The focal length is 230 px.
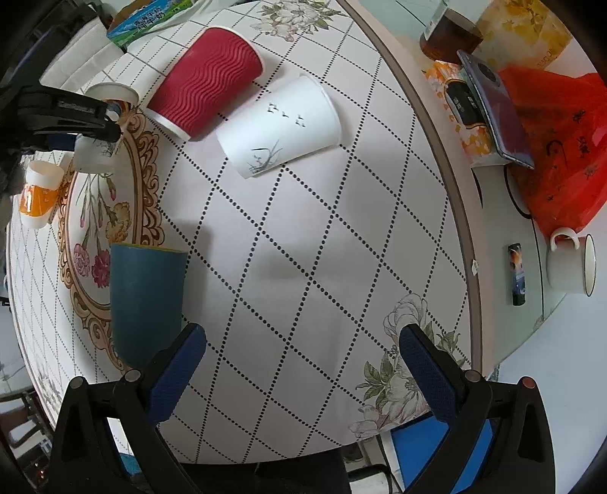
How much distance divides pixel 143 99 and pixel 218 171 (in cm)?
18.4

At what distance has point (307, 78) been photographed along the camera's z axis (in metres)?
0.140

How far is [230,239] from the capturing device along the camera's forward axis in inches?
7.97

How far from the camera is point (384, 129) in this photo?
210 millimetres

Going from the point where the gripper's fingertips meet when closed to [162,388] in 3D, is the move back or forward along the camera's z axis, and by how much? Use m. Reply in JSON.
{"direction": "back", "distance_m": 0.066}

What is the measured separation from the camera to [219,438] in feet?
0.639

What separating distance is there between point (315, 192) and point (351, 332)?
0.130 metres

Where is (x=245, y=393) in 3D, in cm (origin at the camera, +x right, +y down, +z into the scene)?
(-5.5, 13.4, 19.8)

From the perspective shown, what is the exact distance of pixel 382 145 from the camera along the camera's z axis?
209mm

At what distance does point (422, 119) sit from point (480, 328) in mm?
254

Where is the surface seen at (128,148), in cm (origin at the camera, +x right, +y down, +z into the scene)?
(-20.9, -13.1, 20.2)

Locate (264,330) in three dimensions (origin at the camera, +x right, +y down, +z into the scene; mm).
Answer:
(-33, 66, 201)

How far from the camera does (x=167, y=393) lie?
0.066 metres

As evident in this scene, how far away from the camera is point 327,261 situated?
204 millimetres

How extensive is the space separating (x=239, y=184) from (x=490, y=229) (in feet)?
0.941

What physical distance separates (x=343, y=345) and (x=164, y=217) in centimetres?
21.2

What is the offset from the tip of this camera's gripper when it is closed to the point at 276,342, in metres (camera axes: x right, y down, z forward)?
(-0.024, 0.041, 0.071)

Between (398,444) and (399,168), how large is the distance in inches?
26.29

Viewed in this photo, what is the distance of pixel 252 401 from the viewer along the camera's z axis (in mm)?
198

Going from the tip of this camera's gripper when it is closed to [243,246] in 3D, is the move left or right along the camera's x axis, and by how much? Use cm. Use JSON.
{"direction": "left", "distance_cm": 5.3}

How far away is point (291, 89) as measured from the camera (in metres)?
0.142

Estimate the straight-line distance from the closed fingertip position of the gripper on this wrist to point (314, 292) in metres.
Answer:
0.075
